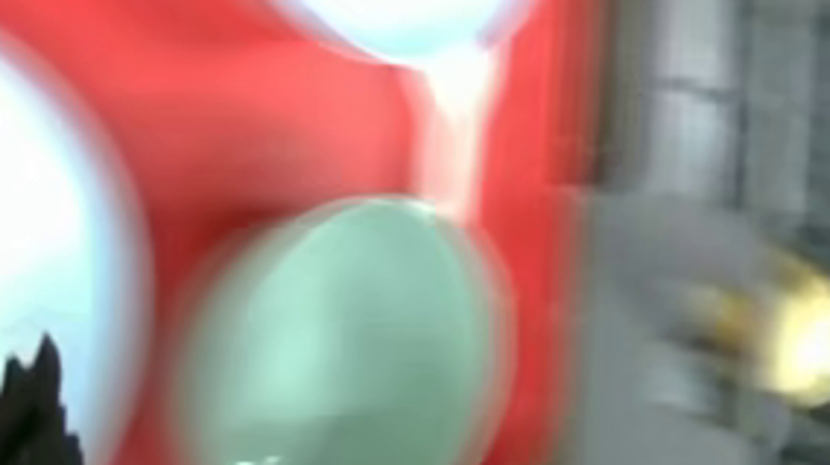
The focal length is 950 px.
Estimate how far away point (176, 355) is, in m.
0.308
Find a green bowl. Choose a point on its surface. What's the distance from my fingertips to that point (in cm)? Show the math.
Where the fingertips would meet: pixel (522, 439), depth ≈ 9.5 cm
Green bowl: pixel (337, 367), depth ≈ 35.1 cm
Ahead = object depth − fingertip depth = 35.1 − 9.5 = 25.6 cm
Right of the fingertips ≈ -7.1 cm
Down from the fingertips ≈ 6.4 cm
Total distance = √(ahead² + right² + down²) = √(25.6² + (-7.1)² + 6.4²) = 27.3 cm
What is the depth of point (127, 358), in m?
0.291
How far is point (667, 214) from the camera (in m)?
0.432
